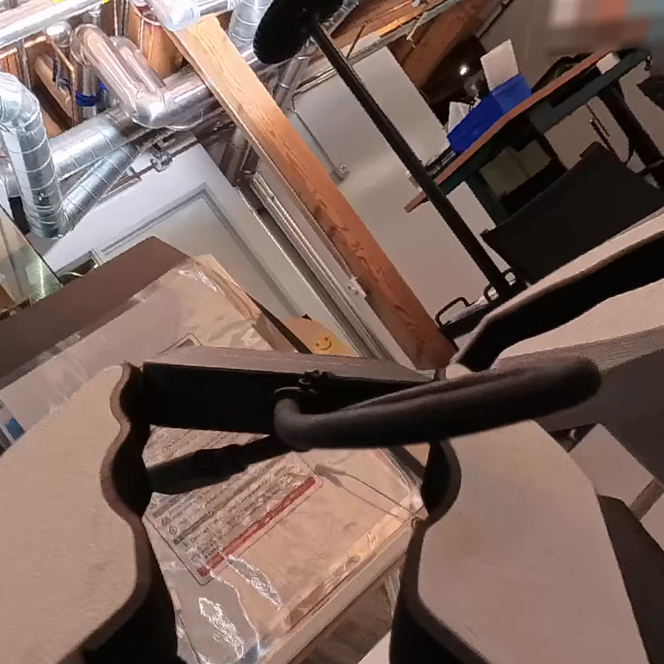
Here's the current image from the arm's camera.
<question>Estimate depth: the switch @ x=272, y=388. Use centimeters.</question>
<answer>about 11.6cm</answer>
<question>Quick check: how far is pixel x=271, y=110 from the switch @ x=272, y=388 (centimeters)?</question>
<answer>about 341.2cm</answer>
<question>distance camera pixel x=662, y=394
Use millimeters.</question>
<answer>about 115mm</answer>
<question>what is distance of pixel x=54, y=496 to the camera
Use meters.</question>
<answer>about 0.084m</answer>
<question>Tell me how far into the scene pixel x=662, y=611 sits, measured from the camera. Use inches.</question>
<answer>about 2.8in</answer>
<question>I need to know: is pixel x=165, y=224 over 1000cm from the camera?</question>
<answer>no</answer>
